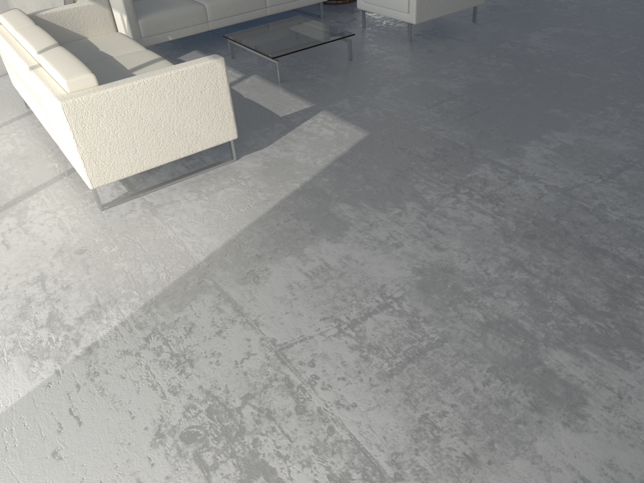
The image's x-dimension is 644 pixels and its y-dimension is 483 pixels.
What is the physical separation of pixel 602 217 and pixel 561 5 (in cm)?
346

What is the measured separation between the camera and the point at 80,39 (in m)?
3.96

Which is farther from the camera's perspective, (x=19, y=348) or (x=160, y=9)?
(x=160, y=9)

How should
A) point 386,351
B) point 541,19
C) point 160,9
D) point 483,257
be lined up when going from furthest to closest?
point 541,19 → point 160,9 → point 483,257 → point 386,351

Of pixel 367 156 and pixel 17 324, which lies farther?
pixel 367 156

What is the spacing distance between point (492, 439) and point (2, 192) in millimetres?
2750

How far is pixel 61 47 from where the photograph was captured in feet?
9.30

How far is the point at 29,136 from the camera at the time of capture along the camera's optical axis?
3.57 metres

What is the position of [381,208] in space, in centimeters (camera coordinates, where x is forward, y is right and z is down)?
(263, 28, -16)

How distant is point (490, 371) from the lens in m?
1.82

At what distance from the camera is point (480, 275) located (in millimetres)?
2198

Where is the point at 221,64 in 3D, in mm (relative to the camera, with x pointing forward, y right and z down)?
(2737, -495, -869)

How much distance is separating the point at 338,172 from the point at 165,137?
0.89 m

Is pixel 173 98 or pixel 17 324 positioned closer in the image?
pixel 17 324

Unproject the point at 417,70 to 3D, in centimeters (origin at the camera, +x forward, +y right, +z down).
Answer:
(403, 69, -124)

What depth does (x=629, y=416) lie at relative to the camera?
165 centimetres

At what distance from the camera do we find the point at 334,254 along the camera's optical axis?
237cm

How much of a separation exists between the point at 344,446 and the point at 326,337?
44 cm

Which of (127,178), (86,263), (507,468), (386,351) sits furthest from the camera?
(127,178)

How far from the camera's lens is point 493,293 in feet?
6.93

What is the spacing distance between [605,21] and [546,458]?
4.26 metres

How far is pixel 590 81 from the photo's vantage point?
3.65 meters

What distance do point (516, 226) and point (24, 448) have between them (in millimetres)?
2030
